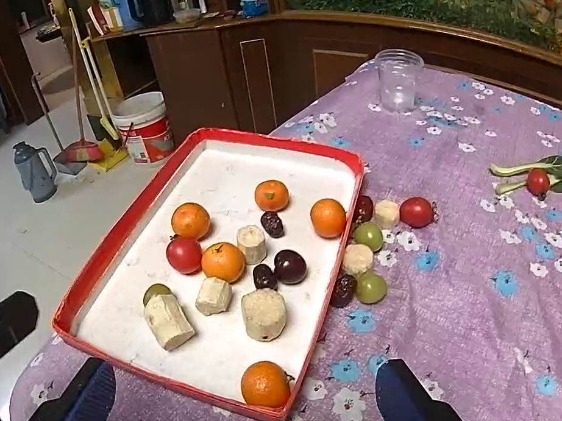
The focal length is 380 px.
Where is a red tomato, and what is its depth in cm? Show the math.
Pixel: (183, 254)
Edges: (181, 274), (185, 236)
Size in the image = sqrt((185 - 181)^2 + (274 - 236)^2) = 38 px
Actual size: about 3.3 cm
Distance = focal length * actual size / size in the image = 380 * 3.3 / 38 = 33.0 cm
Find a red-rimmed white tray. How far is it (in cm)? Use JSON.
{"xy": [112, 262], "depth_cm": 34.2}
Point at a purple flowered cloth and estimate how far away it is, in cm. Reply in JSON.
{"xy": [508, 390], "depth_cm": 21.7}
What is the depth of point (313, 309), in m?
0.30
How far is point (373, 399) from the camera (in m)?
0.24
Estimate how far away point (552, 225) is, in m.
0.31
